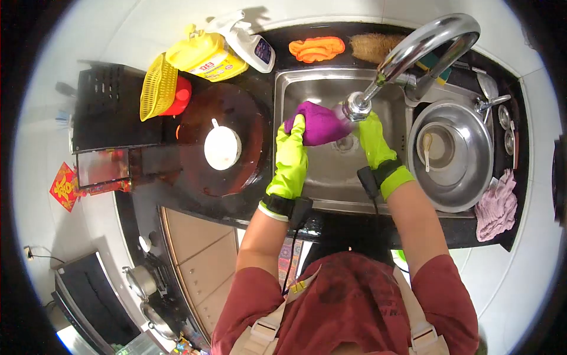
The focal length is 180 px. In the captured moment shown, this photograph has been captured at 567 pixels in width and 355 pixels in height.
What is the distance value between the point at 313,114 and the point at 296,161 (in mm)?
115

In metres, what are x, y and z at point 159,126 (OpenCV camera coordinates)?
(-0.559, -0.232, 0.606)

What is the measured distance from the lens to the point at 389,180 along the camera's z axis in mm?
338

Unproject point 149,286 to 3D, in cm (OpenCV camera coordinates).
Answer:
(-93.6, 70.0, 77.7)

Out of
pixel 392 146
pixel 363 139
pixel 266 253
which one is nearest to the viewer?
pixel 266 253

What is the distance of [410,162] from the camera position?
1.457 ft

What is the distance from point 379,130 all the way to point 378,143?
0.131ft

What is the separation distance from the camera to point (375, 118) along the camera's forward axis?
1.239 feet

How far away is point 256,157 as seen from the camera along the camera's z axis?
47.5 cm

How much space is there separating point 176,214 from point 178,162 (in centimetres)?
171.0

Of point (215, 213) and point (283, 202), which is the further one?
point (215, 213)

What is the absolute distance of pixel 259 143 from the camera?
0.462 meters

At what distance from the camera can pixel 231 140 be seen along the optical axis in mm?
415

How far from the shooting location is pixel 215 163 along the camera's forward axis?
0.442 metres

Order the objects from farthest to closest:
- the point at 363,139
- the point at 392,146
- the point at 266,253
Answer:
the point at 392,146, the point at 363,139, the point at 266,253

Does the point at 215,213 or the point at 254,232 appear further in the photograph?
the point at 215,213

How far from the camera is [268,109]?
1.591 feet

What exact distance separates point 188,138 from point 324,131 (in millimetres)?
464

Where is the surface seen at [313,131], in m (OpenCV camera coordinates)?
(0.050, -0.107, 0.386)

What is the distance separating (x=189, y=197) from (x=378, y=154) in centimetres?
63.7

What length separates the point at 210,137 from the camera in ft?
1.404

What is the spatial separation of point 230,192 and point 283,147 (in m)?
0.257
